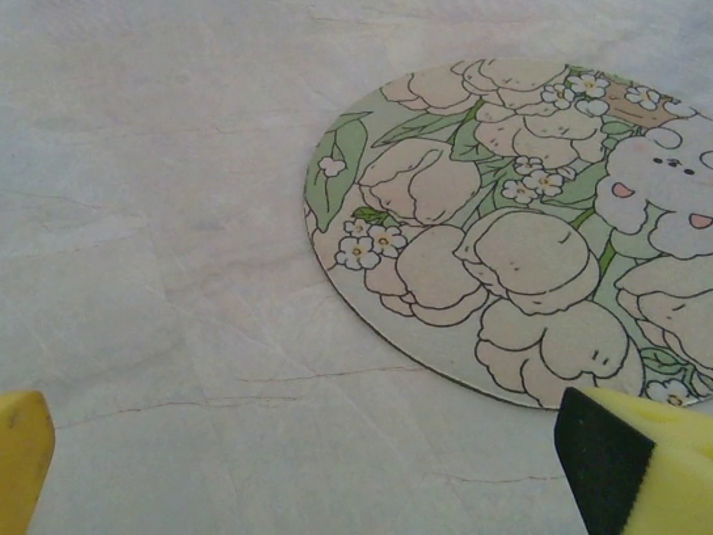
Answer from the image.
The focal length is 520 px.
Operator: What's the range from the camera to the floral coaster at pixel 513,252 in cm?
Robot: 18.8 centimeters
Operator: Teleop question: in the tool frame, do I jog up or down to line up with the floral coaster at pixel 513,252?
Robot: down
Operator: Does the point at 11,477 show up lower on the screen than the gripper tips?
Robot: yes
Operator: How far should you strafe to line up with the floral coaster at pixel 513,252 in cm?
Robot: right 7.7 centimeters
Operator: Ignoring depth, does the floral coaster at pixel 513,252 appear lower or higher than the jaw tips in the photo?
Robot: higher
